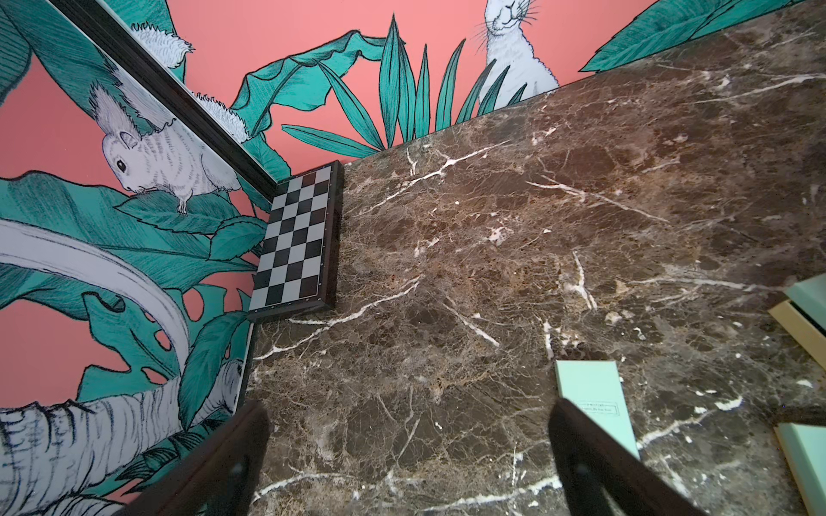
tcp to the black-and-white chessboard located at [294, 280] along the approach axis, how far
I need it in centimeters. 33.1
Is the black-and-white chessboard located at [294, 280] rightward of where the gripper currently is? no
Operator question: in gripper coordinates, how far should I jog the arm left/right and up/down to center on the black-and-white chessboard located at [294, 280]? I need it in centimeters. 17.8 left / 16.2 down
